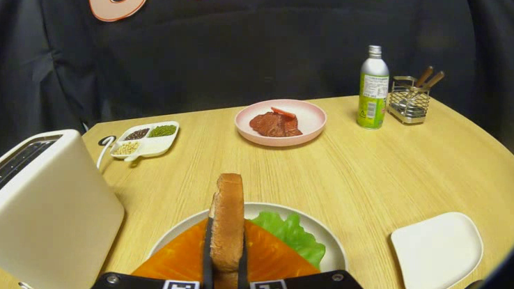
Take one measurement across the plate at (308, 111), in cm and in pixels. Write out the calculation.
Real size ≈ 21.1 cm
Edges: (235, 122), (325, 122)
Size in pixels = 325 - 235 = 90 px
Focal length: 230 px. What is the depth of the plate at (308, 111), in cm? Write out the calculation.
Depth = focal length * real size / size in pixels = 230 * 21.1 / 90 = 53.9 cm
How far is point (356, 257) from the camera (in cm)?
18.2
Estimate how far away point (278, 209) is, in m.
0.250
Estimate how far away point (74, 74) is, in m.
0.807
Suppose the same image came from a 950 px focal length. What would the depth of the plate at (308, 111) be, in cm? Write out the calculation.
Depth = focal length * real size / size in pixels = 950 * 21.1 / 90 = 222.7 cm
